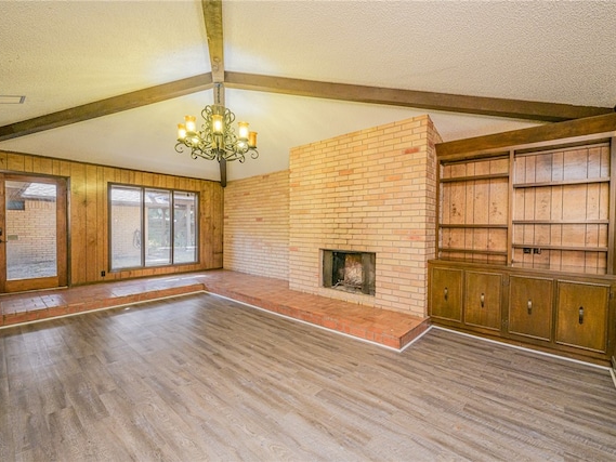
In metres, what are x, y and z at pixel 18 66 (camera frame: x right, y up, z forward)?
(-2.68, 1.53, 2.50)

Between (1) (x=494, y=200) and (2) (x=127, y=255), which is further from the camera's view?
(2) (x=127, y=255)

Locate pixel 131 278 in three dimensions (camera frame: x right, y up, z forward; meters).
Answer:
(-3.94, -1.07, 5.98)

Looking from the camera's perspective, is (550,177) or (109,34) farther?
(550,177)

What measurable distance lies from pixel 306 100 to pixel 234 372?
133 inches

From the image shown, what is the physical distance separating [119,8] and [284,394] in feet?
10.7

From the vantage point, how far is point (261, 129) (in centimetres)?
477

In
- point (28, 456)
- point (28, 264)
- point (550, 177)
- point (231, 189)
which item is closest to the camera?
point (28, 456)

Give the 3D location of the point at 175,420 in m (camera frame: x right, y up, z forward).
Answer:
(-0.90, -1.30, 1.83)

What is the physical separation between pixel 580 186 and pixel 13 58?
5.77 m

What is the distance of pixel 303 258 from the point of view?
468 cm

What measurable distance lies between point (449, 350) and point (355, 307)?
129 cm

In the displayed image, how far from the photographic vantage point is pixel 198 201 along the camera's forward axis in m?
7.10

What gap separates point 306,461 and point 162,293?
4363 mm

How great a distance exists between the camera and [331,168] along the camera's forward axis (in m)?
4.29

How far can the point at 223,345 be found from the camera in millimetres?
2976

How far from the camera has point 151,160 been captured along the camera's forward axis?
18.8 feet

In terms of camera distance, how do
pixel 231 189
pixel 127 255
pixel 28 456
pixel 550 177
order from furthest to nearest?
pixel 231 189
pixel 127 255
pixel 550 177
pixel 28 456

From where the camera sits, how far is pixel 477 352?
2755 millimetres

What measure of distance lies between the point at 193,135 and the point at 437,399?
138 inches

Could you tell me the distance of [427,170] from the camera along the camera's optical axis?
3.33 m

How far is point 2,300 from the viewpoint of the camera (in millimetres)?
4240

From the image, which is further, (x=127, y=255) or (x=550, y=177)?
(x=127, y=255)
